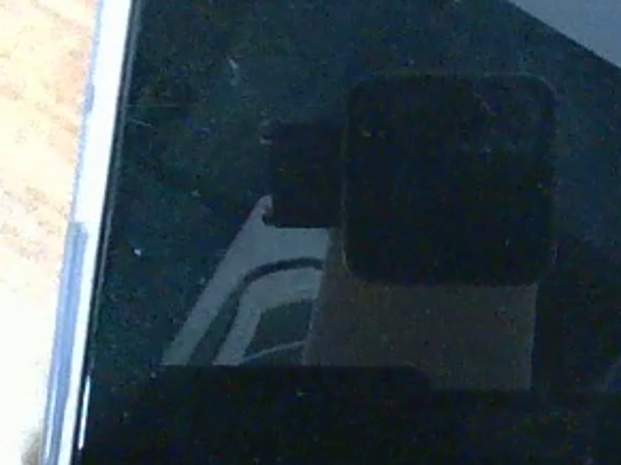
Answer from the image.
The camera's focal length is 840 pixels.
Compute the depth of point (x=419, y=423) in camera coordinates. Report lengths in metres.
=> 0.089 metres or so.
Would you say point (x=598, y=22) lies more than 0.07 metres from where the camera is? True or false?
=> true
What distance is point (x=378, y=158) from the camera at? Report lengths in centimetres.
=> Close to 8.9 centimetres.
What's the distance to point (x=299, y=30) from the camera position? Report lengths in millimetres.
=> Approximately 89 millimetres.
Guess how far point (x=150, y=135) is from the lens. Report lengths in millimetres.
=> The camera is 90 millimetres from point (x=150, y=135).
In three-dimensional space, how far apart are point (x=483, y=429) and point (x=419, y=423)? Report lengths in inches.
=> ~0.3 inches
